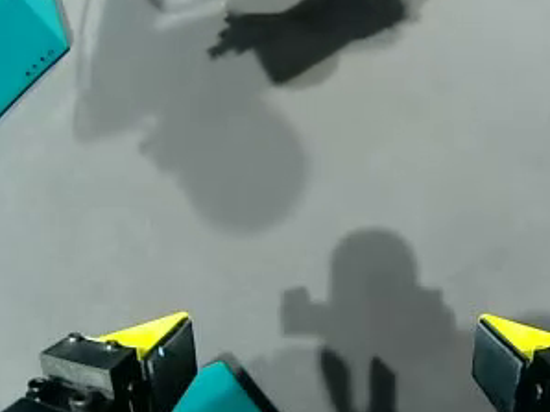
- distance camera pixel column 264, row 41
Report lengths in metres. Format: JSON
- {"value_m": 0.377}
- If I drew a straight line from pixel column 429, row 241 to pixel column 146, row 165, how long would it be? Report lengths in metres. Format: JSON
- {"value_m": 0.270}
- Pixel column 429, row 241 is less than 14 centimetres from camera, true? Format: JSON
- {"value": false}
